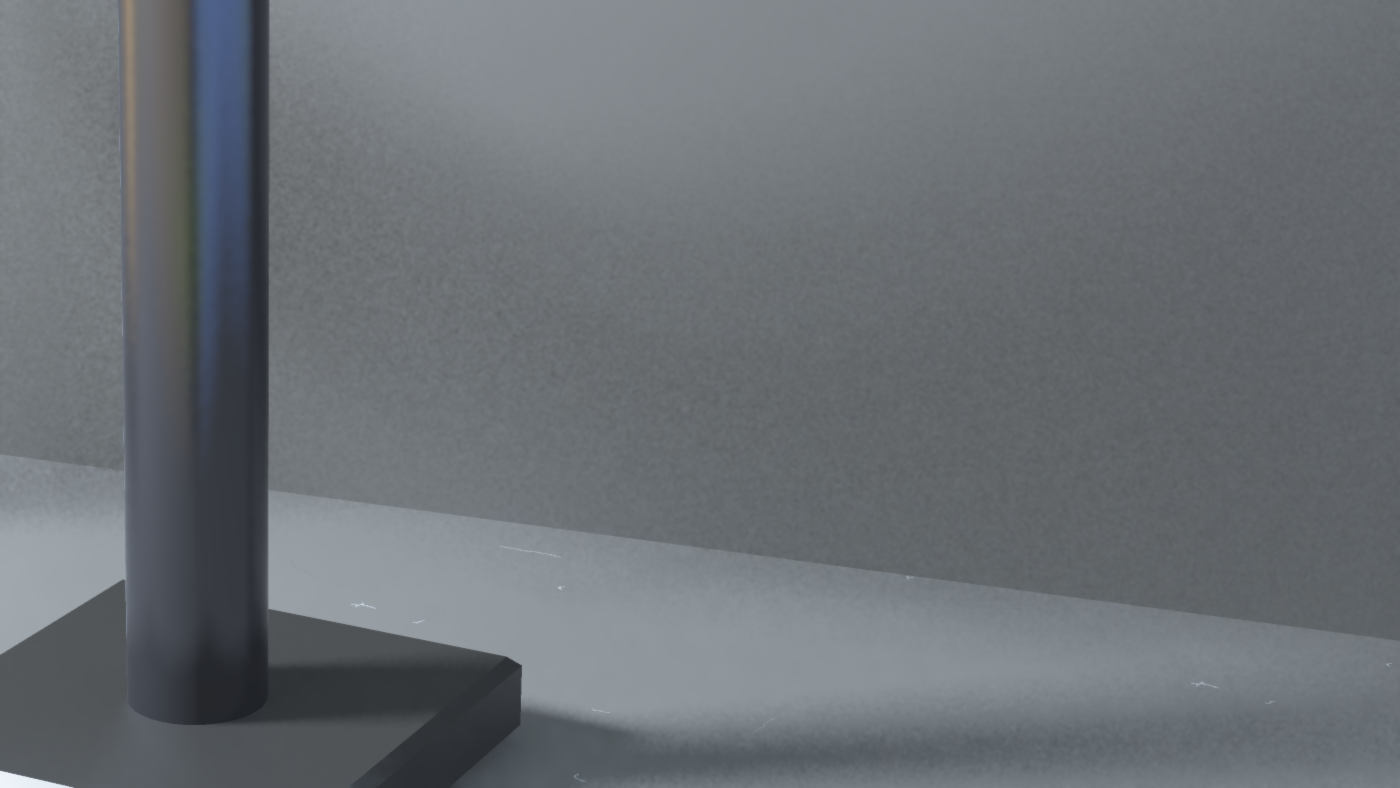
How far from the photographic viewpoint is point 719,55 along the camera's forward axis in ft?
1.955

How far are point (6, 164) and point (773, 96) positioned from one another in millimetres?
162

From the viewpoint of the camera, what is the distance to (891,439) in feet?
2.001

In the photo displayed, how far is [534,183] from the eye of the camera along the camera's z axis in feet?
2.010

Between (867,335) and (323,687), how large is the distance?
142 mm

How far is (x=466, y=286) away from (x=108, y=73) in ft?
0.275

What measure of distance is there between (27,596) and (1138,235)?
0.715ft

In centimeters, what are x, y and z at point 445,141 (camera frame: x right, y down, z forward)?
(-5.0, -4.9, 61.5)

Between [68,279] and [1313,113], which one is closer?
[1313,113]

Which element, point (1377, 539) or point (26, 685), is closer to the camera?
point (26, 685)

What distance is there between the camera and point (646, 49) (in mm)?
599

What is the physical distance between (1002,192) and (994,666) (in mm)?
89

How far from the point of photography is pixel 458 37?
60.8cm

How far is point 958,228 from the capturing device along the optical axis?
59.4cm

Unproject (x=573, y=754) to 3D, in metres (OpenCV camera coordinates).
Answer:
(-0.021, 0.061, 0.531)

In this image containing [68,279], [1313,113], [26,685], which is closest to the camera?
[26,685]

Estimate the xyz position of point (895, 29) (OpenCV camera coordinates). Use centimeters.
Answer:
(3.6, -6.8, 58.6)

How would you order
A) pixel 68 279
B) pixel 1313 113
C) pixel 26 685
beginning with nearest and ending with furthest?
pixel 26 685, pixel 1313 113, pixel 68 279

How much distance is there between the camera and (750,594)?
0.604 meters

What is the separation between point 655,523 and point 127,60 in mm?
190

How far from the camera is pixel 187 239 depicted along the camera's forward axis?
1.558 feet

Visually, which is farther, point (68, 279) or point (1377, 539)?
point (68, 279)

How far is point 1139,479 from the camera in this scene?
600mm
